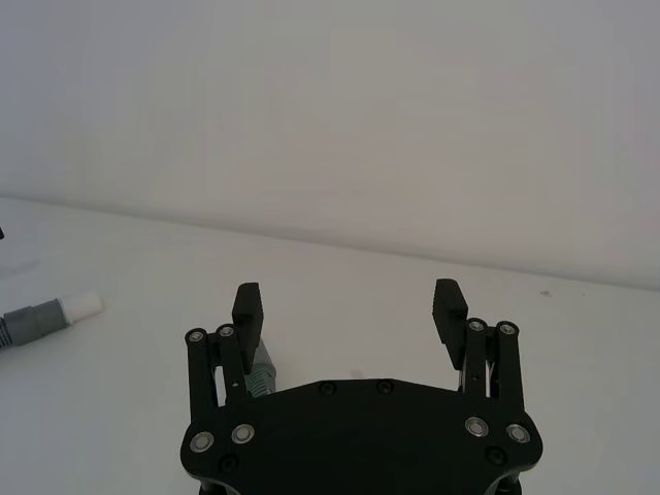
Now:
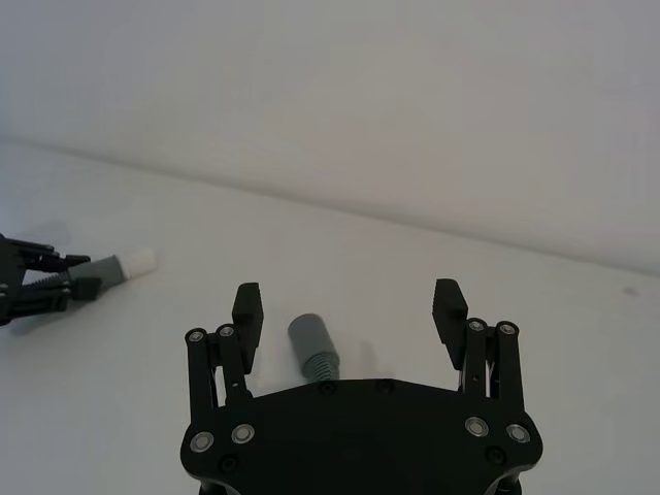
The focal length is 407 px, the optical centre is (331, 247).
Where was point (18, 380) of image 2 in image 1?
out of view
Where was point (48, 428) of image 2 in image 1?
out of view
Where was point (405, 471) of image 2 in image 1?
on the gripper
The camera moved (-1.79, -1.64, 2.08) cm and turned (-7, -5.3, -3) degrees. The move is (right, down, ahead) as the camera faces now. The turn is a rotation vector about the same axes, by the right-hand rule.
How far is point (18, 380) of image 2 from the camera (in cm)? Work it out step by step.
Match in image 1: out of view, so can't triangulate
Depth by eye ~ 26.7 cm
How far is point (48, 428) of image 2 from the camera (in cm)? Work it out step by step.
Match in image 1: out of view, so can't triangulate
Depth by eye ~ 24.4 cm
